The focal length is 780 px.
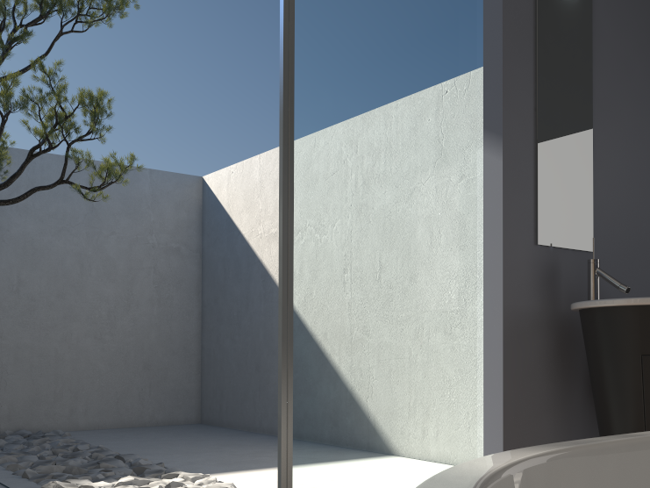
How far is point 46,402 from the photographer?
25.1 ft

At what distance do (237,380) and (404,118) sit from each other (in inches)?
219

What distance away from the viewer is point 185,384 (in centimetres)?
849

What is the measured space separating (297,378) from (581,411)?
1.32m

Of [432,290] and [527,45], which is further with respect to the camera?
[527,45]

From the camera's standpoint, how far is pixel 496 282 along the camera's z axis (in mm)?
2901

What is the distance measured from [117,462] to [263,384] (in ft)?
7.75

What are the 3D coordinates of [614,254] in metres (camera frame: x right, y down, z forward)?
(1.24, 0.04, 3.29)

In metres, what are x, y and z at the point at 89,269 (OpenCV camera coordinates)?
(-2.39, 0.26, 8.06)

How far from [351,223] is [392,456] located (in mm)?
819

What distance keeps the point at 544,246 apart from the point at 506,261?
0.23 m

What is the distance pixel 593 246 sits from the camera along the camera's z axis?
3.02 m

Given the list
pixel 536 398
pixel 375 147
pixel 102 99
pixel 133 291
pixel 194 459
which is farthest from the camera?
pixel 133 291

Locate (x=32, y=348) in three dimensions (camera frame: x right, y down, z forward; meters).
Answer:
(-2.85, 1.03, 7.64)

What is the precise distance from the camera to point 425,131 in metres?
2.88

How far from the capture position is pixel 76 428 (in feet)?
25.5

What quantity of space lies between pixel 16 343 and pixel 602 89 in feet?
20.1

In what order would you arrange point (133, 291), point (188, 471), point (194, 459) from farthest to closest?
point (133, 291), point (194, 459), point (188, 471)

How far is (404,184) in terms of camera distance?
9.17 feet

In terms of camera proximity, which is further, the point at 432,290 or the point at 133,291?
the point at 133,291

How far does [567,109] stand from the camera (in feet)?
10.4

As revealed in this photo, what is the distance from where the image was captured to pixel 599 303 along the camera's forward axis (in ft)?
8.55
